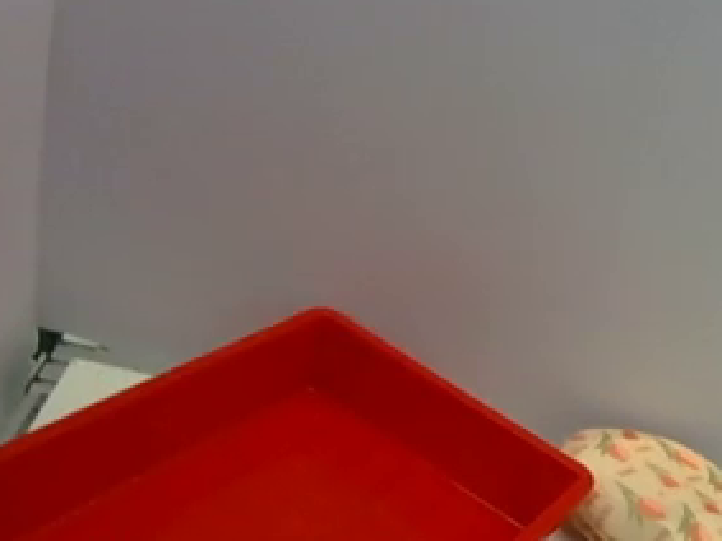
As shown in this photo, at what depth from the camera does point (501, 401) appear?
2.971 feet

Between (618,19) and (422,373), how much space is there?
1.044 ft

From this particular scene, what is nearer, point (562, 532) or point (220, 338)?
point (562, 532)

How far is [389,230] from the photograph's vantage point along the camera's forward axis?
2.776ft

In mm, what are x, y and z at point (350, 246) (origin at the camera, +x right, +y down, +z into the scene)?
(-6, -19, 857)

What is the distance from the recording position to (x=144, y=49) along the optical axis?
2.639 feet

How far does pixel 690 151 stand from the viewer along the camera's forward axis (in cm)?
78.0

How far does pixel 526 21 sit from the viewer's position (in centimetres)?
75.4

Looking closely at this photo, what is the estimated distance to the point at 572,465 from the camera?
758mm

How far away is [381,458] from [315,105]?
28.9 centimetres

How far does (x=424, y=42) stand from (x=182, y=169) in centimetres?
22.3

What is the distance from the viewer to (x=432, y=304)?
2.861ft

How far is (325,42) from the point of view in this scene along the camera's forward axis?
783 millimetres

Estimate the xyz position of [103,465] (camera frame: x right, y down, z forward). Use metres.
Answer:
(-0.180, 0.139, 0.723)

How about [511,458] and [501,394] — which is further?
[501,394]

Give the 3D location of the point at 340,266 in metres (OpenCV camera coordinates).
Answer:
(-0.015, -0.002, 0.867)

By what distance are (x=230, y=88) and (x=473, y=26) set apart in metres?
0.192

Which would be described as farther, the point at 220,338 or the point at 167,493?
the point at 220,338

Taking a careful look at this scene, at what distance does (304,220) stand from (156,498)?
25.6 centimetres

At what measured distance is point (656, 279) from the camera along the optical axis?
0.832 m

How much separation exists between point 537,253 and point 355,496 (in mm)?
252
